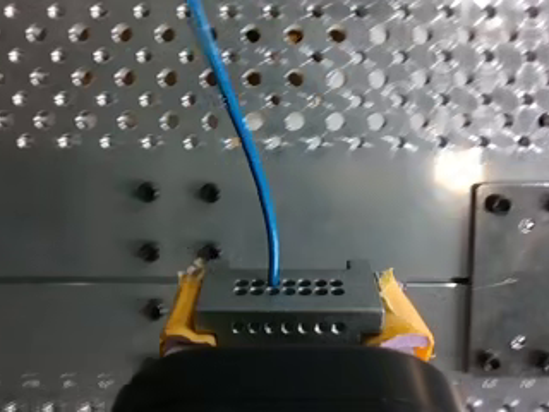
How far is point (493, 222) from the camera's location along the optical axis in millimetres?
251

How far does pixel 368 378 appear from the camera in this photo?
7.6 centimetres

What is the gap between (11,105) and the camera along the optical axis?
25.0 centimetres

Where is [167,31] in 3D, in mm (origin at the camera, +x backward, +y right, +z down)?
(-245, -50, -81)

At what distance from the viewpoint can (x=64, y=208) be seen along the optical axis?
0.841 feet

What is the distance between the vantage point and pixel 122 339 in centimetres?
26.5

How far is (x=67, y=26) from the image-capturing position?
24.5cm

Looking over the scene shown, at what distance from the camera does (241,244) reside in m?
0.258

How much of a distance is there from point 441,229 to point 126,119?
16.3cm

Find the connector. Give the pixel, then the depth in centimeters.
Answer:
(290, 297), 11.4 centimeters

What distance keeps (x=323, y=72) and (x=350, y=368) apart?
19.0cm

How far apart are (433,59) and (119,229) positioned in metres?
0.172

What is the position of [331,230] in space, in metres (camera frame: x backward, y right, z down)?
(-0.257, 0.029, 0.012)

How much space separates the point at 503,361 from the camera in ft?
0.857
